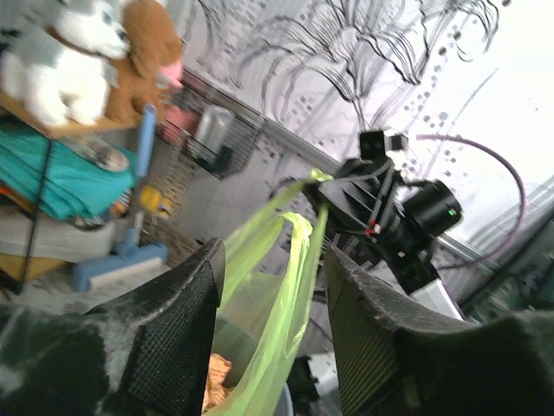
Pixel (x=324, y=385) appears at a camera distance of 26 in.
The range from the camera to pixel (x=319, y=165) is 34 in.
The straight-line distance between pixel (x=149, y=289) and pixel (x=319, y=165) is 32 in.
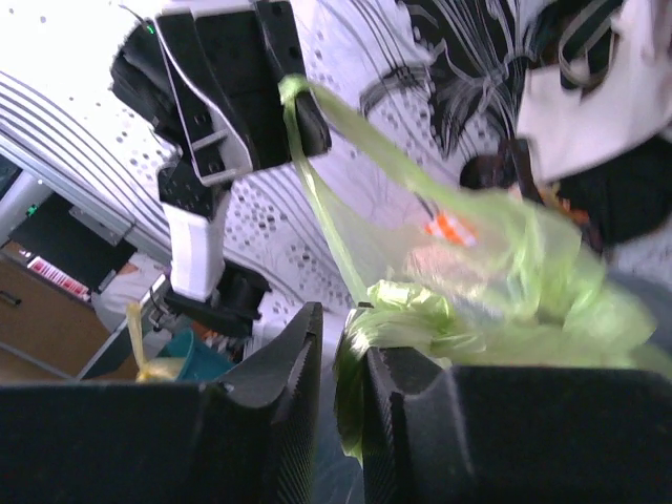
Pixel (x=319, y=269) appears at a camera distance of 37 in.
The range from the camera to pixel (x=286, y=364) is 3 in.
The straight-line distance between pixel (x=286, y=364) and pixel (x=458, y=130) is 32 in.
